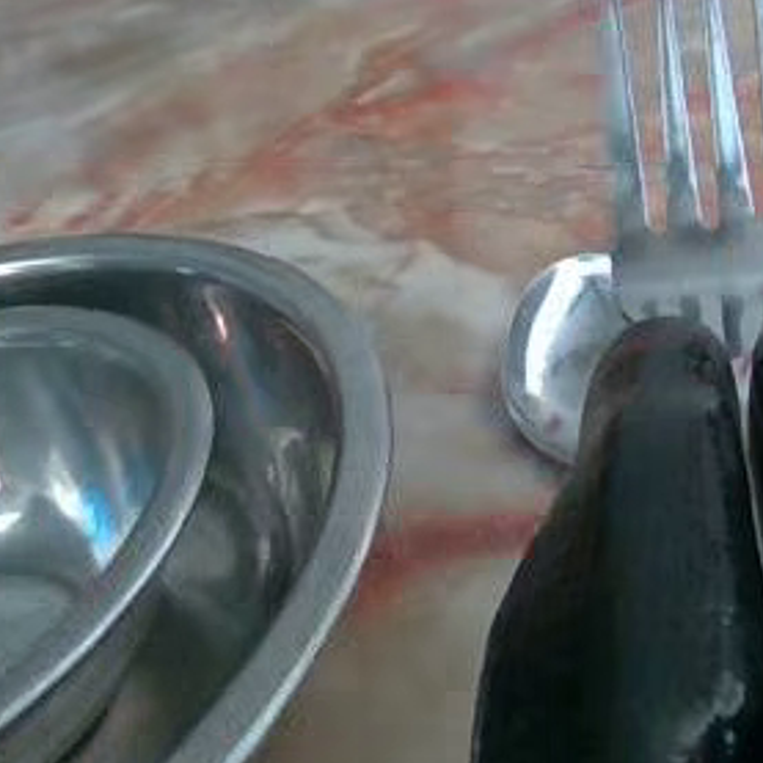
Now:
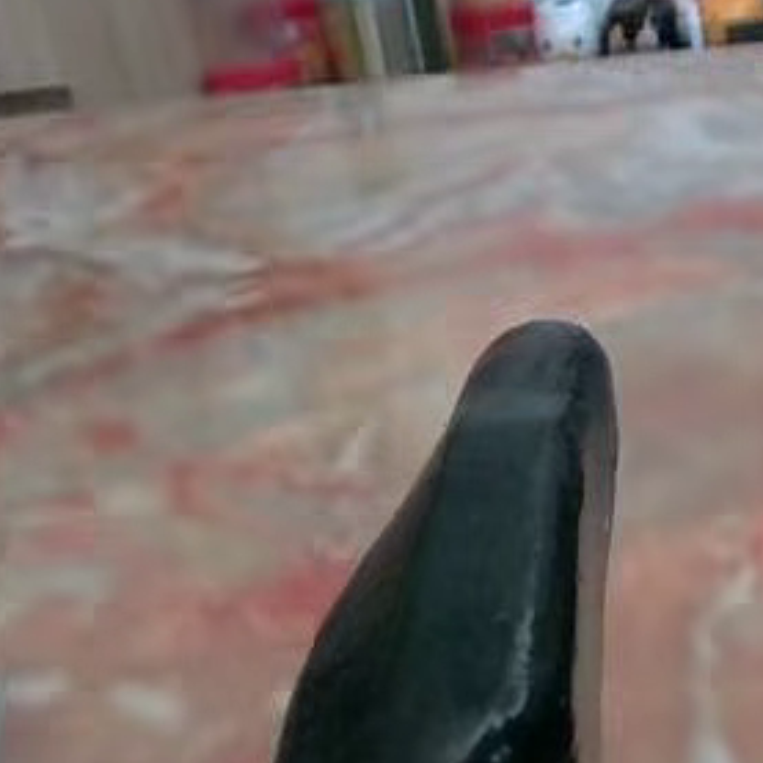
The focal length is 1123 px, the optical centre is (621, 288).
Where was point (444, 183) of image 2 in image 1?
out of view
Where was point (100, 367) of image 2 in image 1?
[528, 36]
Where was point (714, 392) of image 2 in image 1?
out of view
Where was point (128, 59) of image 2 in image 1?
out of view
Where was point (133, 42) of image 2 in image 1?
out of view
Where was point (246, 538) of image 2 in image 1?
out of view
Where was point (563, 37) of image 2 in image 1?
out of view
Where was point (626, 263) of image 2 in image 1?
out of view
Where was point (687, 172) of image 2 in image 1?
out of view
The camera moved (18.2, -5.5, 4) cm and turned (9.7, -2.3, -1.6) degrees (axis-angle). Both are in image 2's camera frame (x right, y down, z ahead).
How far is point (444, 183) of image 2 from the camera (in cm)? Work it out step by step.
In image 1: out of view, so can't triangulate
Depth ≈ 60.4 cm
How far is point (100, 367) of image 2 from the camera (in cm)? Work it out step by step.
In image 1: (528, 36)
Lens distortion: small
With the camera's turn undone = (528, 36) rotated by (-9.7, 2.3, 1.6) degrees = (579, 229)
Shift in x = 579 - 100 = 479 px
Pixels from centre = 579 - 621 = -42 px
Depth = (focal length × move right - pixels from centre × move ahead) / shift = (1123 × 18.2 - (-42) × 4) / 479 = (20438.6 - (-168)) / 479 = 20606.6 / 479 = 43.0 cm
